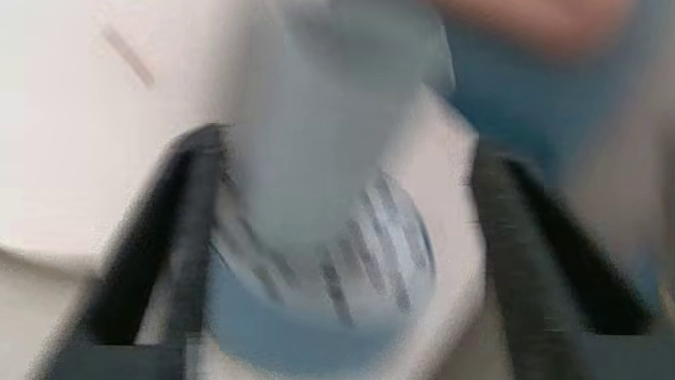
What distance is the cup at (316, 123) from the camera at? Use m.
0.296 metres.
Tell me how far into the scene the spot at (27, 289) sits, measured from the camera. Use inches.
12.8 inches.
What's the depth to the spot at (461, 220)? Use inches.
18.4 inches.
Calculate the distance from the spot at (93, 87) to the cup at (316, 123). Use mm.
99 millimetres.
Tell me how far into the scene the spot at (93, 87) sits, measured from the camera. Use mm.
280 millimetres.
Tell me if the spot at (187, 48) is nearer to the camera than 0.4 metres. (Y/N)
Y.
